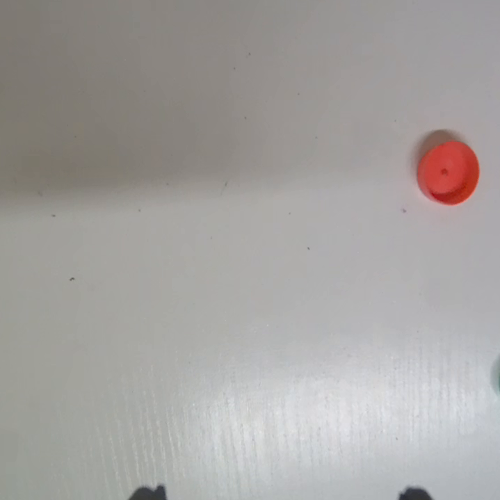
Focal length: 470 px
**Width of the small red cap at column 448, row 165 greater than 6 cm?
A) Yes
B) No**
B

